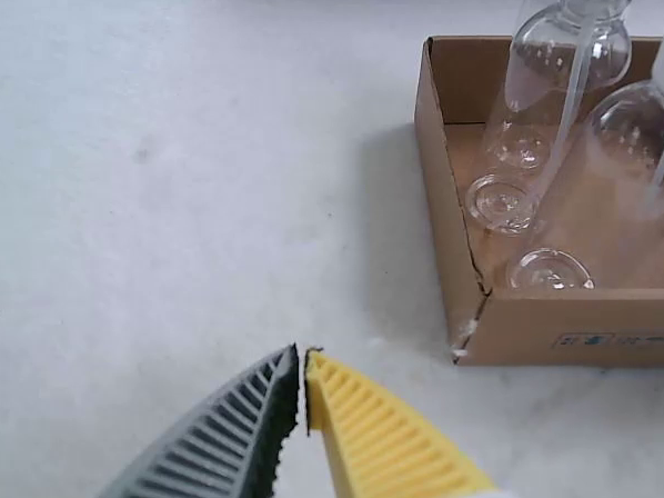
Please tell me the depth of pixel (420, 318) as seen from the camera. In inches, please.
8.4 in

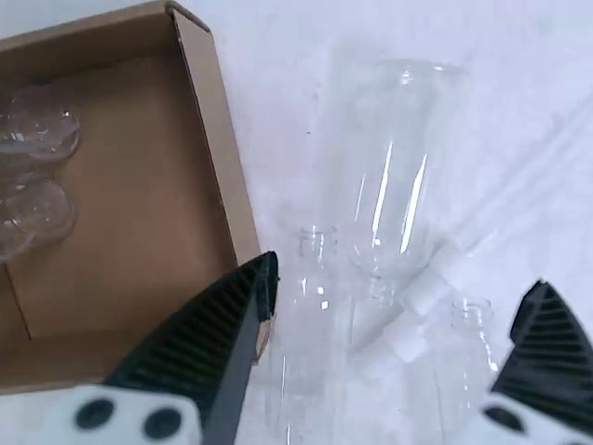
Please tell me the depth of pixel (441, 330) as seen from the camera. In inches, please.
8.8 in

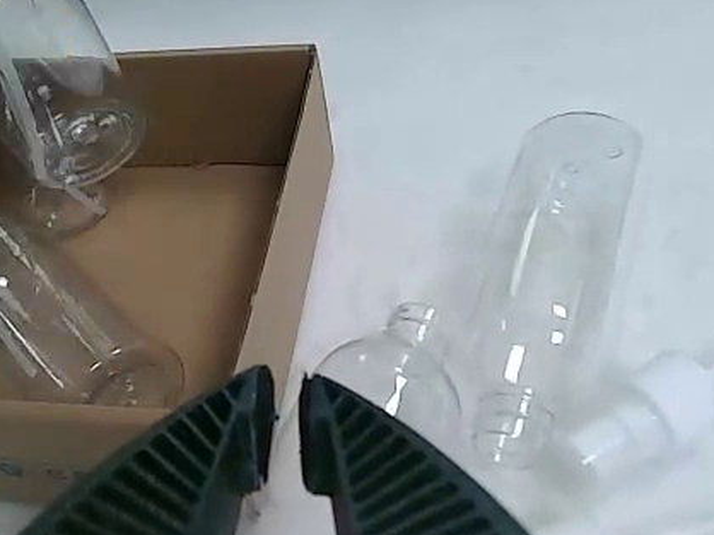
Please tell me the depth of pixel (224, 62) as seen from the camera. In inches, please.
10.7 in

